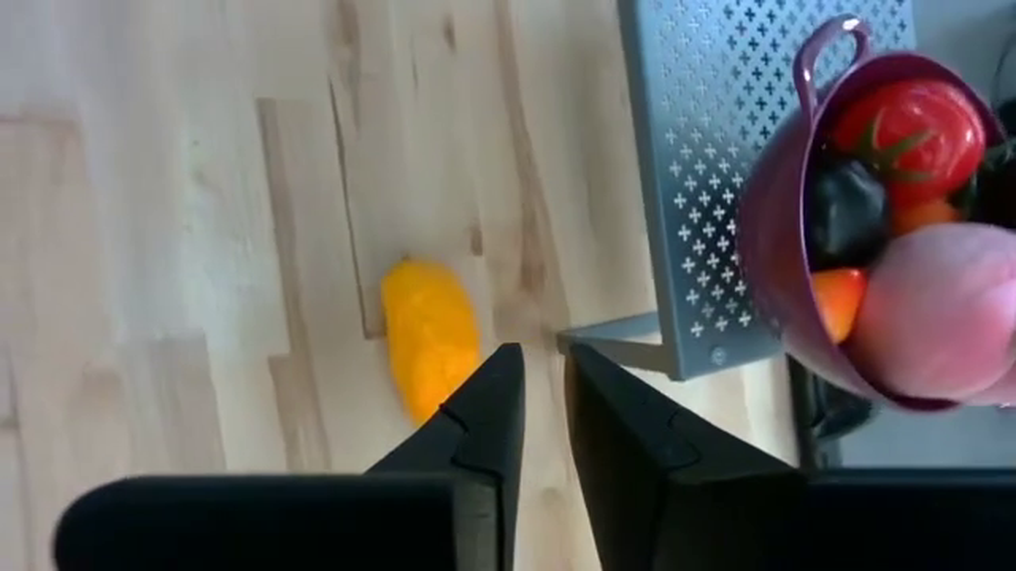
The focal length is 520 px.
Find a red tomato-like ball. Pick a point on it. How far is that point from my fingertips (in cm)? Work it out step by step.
Where the fingertips would meet: at (555, 370), depth: about 10.9 cm
Red tomato-like ball: at (908, 129), depth: about 20.8 cm
Forward = object depth - fingertip depth = 20.8 - 10.9 = 9.9 cm
Right of the fingertips: about 15.3 cm
Down from the fingertips: about -8.1 cm
Distance = sqrt(forward^2 + right^2 + down^2) = sqrt(9.9^2 + 15.3^2 + (-8.1)^2) = 19.9 cm
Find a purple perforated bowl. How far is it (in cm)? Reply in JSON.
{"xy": [770, 213], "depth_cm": 20.2}
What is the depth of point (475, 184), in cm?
35.7
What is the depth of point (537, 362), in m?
0.371
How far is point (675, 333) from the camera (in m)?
0.251
